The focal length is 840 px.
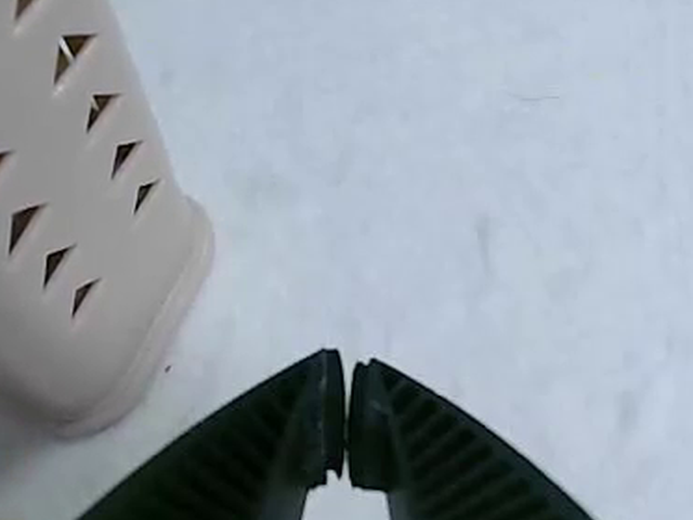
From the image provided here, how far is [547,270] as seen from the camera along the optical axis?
0.760 feet

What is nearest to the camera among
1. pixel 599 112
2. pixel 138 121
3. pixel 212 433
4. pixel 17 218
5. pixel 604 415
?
pixel 212 433

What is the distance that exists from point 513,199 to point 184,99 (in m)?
0.107

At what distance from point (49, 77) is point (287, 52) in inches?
5.41

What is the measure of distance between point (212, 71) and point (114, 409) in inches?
4.54

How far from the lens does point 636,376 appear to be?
0.216 meters

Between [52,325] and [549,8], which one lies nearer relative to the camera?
[52,325]

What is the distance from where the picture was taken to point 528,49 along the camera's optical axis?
0.883 ft

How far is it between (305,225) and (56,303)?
0.090m

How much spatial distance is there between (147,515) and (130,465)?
122mm

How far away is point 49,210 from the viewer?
154 millimetres

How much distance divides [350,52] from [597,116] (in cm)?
8.1

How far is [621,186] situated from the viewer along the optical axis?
0.797 ft

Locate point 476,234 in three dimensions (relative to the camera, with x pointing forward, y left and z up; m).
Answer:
(0.238, -0.037, 0.007)

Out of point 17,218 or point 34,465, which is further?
point 34,465

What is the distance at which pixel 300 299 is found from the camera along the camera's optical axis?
0.760 feet

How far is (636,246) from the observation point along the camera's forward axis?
0.234 meters

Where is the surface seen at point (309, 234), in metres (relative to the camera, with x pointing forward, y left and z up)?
(0.241, 0.011, 0.007)

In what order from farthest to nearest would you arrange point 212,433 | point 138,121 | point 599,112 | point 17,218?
point 599,112 → point 138,121 → point 17,218 → point 212,433

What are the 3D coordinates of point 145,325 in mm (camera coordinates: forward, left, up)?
(214, 50, -17)

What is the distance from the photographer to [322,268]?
0.236 meters

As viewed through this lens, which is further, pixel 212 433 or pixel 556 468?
pixel 556 468

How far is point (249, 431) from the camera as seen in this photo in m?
0.117
